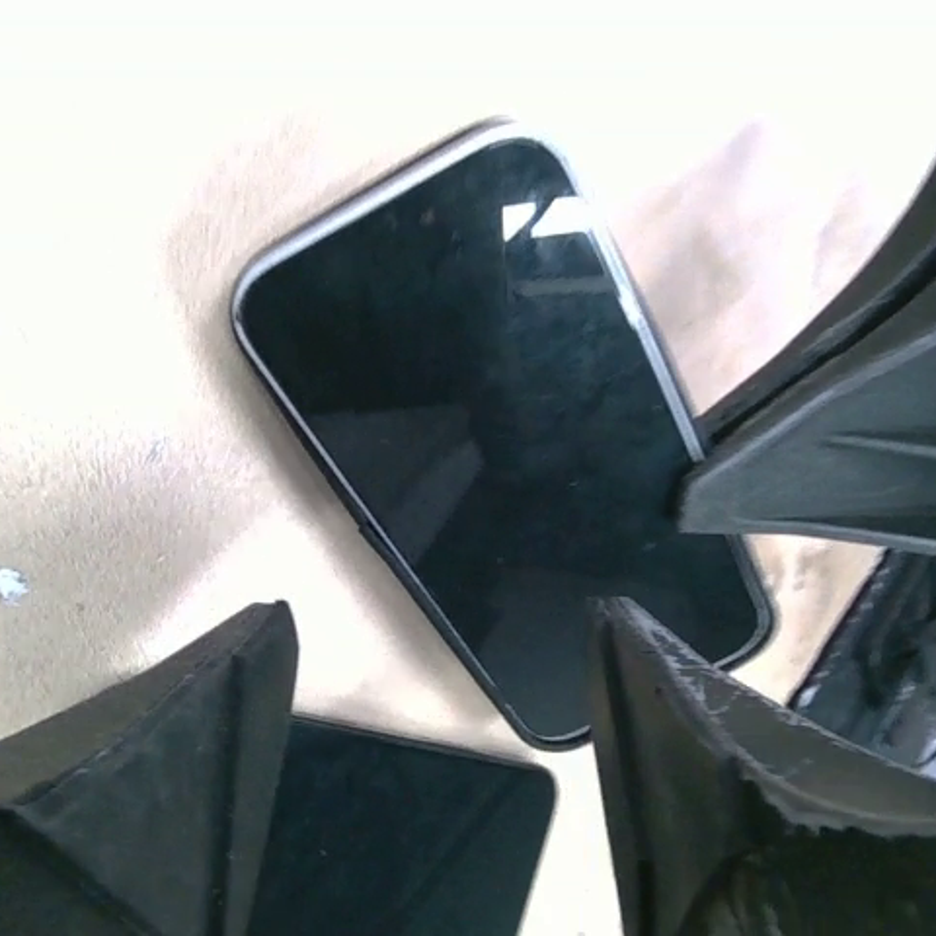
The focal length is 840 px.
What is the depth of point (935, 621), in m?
0.437
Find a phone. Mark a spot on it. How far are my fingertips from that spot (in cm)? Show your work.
Where the fingertips would meet: pixel (442, 618), depth ≈ 14.8 cm
Phone: pixel (447, 340), depth ≈ 17.1 cm
Forward = object depth − fingertip depth = 17.1 − 14.8 = 2.3 cm
Right of the fingertips ≈ 0.0 cm
Down from the fingertips ≈ -5.3 cm
Distance = √(forward² + right² + down²) = √(2.3² + 0.0² + (-5.3)²) = 5.8 cm
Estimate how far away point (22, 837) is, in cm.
6.1
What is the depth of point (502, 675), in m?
0.209
